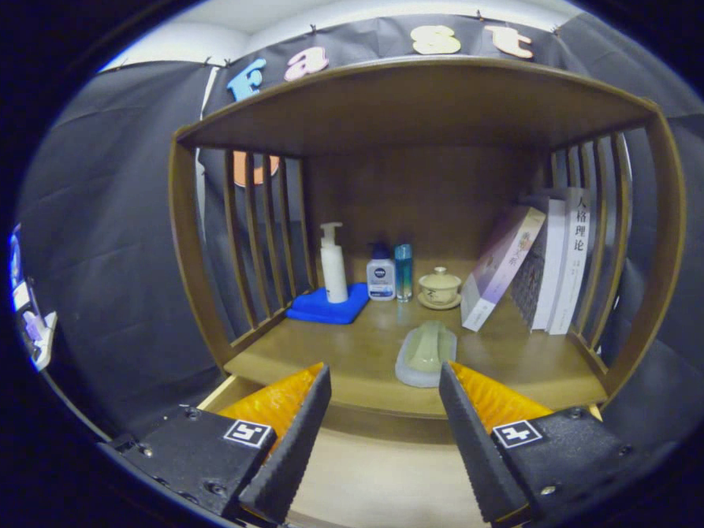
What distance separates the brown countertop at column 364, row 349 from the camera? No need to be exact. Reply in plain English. By my estimate, the brown countertop at column 364, row 349 is 37 cm from the camera.
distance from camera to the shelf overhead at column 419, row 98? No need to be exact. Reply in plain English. From where the picture was taken, the shelf overhead at column 419, row 98 is about 22 cm away.
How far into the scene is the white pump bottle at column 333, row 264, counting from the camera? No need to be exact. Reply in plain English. From where the picture was taken, the white pump bottle at column 333, row 264 is about 51 cm away.
